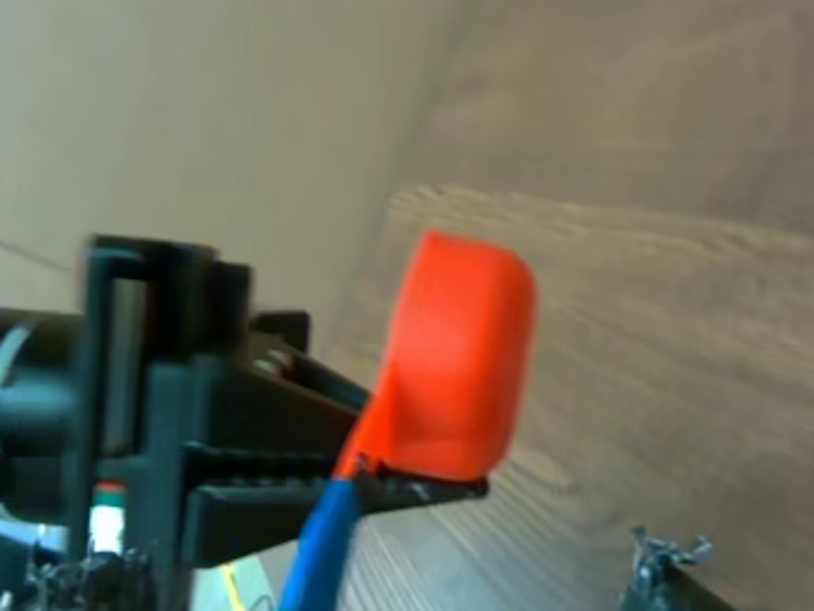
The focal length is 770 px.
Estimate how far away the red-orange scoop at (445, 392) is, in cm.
18.5
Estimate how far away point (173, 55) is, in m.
0.714
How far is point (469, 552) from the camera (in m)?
0.495
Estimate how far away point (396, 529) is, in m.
0.582
